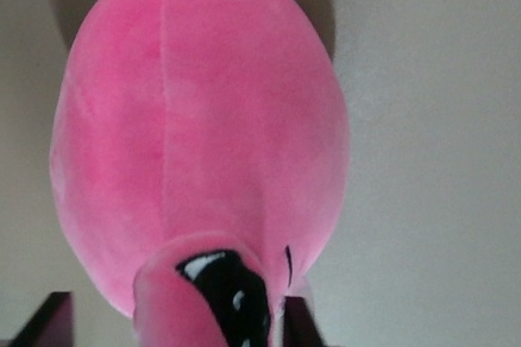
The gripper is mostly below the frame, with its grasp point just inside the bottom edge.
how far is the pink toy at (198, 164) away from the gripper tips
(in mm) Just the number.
64

